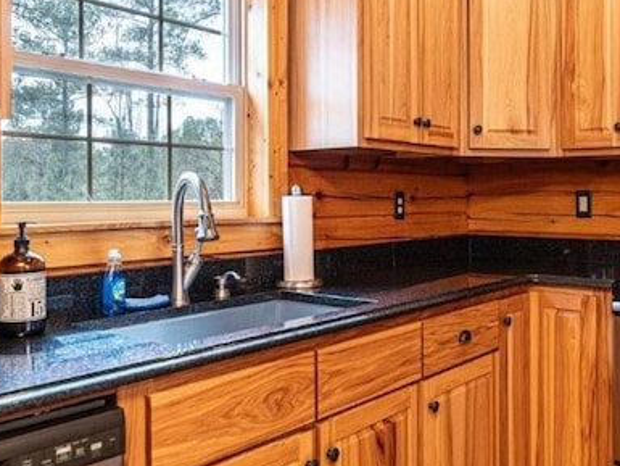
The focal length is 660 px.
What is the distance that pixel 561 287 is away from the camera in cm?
236

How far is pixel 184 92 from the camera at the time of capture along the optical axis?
216 centimetres

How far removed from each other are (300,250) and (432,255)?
942 millimetres

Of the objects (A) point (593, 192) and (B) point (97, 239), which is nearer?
(B) point (97, 239)

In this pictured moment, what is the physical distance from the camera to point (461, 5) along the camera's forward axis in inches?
101

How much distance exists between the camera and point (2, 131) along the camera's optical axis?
1.76 metres

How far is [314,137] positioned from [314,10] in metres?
0.44

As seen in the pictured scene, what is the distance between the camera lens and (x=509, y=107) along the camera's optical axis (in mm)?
2606

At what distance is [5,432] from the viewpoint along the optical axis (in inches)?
43.1

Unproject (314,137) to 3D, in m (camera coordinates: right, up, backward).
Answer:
(0.02, 0.33, -2.27)

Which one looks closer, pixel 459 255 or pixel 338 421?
pixel 338 421

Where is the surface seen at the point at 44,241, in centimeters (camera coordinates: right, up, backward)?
(-66, -2, -174)

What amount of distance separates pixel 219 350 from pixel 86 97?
95 centimetres

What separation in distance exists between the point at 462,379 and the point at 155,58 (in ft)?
4.60

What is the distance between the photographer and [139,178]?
206 centimetres

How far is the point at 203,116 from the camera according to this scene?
2234 millimetres

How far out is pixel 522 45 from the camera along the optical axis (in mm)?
2595

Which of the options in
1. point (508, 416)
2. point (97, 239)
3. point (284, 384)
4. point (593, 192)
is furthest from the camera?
point (593, 192)

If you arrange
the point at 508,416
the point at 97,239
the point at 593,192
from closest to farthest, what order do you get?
the point at 97,239 → the point at 508,416 → the point at 593,192

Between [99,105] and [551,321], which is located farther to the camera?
[551,321]

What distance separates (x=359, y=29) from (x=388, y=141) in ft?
1.26

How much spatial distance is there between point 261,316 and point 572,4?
1758 mm

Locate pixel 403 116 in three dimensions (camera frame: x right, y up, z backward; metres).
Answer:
(0.33, 0.41, -2.31)
